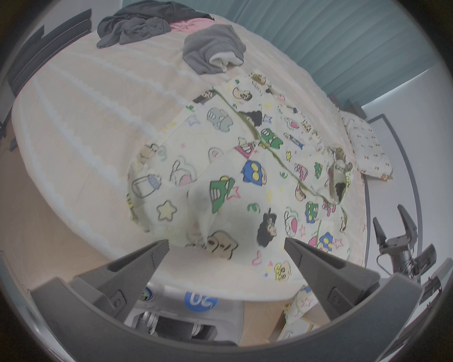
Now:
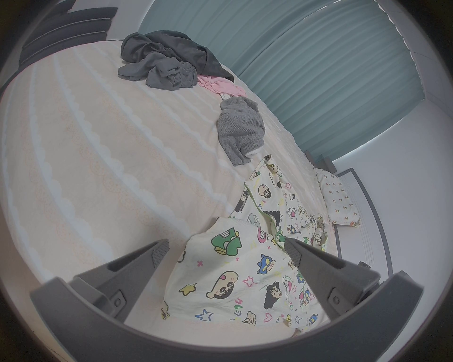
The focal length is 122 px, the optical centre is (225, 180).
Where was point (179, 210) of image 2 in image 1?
[125, 102]
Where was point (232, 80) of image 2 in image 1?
[210, 18]
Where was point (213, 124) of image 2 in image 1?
[179, 50]
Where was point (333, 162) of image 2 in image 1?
[363, 107]
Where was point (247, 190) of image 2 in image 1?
[214, 90]
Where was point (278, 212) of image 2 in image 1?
[260, 112]
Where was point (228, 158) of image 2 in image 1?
[192, 68]
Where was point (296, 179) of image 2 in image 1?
[306, 105]
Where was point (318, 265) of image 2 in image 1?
on the gripper
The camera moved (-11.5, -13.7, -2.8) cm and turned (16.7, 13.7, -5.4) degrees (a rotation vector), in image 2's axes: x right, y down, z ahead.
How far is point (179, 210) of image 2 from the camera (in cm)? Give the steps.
Same point in image 1: (125, 102)
Lens distortion: too large to triangulate
Depth ≈ 15.4 cm
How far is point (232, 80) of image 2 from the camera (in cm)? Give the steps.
Same point in image 1: (210, 18)
Lens distortion: too large to triangulate
Depth ≈ 44.1 cm
